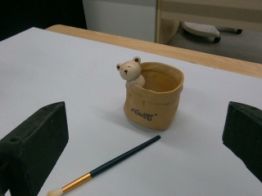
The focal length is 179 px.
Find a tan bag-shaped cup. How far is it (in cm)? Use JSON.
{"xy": [153, 95], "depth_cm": 21.8}
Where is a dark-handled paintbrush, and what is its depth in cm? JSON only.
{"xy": [106, 167], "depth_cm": 22.4}
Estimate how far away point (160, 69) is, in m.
0.27
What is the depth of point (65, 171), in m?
0.23
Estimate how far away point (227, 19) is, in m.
1.22
